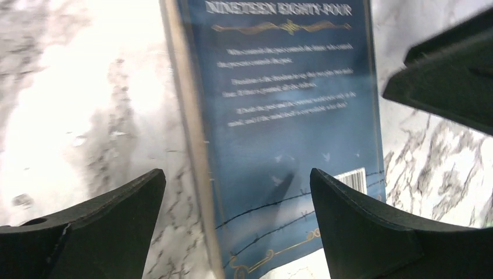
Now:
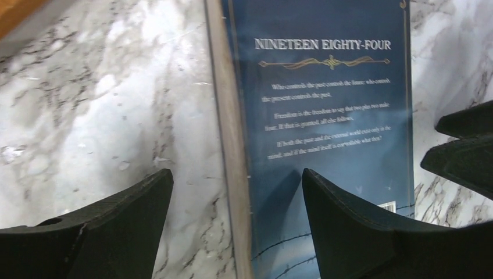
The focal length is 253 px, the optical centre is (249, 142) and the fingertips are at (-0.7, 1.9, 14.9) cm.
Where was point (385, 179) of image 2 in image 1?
[353, 146]
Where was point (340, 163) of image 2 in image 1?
[306, 130]
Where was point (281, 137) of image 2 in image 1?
[241, 104]
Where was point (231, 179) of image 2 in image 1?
[195, 152]
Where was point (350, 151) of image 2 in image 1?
[315, 118]
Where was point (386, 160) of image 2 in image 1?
[353, 127]
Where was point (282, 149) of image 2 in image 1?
[243, 115]
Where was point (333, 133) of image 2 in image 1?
[297, 99]
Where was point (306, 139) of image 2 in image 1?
[268, 105]
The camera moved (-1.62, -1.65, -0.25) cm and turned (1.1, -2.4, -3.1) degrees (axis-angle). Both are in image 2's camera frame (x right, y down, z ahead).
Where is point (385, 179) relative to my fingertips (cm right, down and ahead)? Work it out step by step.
In image 1: (353, 146)
Lens distortion: small
Corrected for the turn = (353, 146) rotated by (-1.1, 2.4, 3.1) degrees = (365, 157)
Disparity in y = 157 - 179 = -22 px
Pixels from centre = 157 - 142 = 15 px
Depth = (focal length * move down - pixels from centre * move ahead) / disparity = (253 * (-1.65) - 15 * (-0.25)) / (-22) = (-417.45 - (-3.75)) / (-22) = -413.7 / (-22) = 18.8 cm
Right of the camera = (x - centre x) * depth / focal length = (385 - 249) * 18.8 / 253 = 10.1 cm
Down from the camera = (y - centre y) * depth / focal length = (179 - 142) * 18.8 / 253 = 2.7 cm
From the fingertips = (right, down, depth) - fingertips = (10.1, 2.7, 18.8) - (-0.7, 1.9, 14.9) = (10.8, 0.8, 3.9) cm
Between the fingers? no
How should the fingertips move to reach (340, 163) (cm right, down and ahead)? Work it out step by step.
In image 1: (306, 130)
Lens distortion: small
Corrected for the turn = (306, 130) rotated by (-1.1, 2.4, 3.1) degrees = (318, 138)
Disparity in y = 138 - 163 = -25 px
Pixels from centre = 138 - 142 = -4 px
Depth = (focal length * move down - pixels from centre * move ahead) / disparity = (253 * (-1.65) - (-4) * (-0.25)) / (-25) = (-417.45 - 1) / (-25) = -418.45 / (-25) = 16.7 cm
Right of the camera = (x - centre x) * depth / focal length = (340 - 249) * 16.7 / 253 = 6.0 cm
Down from the camera = (y - centre y) * depth / focal length = (163 - 142) * 16.7 / 253 = 1.4 cm
From the fingertips = (right, down, depth) - fingertips = (6.0, 1.4, 16.7) - (-0.7, 1.9, 14.9) = (6.7, -0.5, 1.8) cm
Between the fingers? no
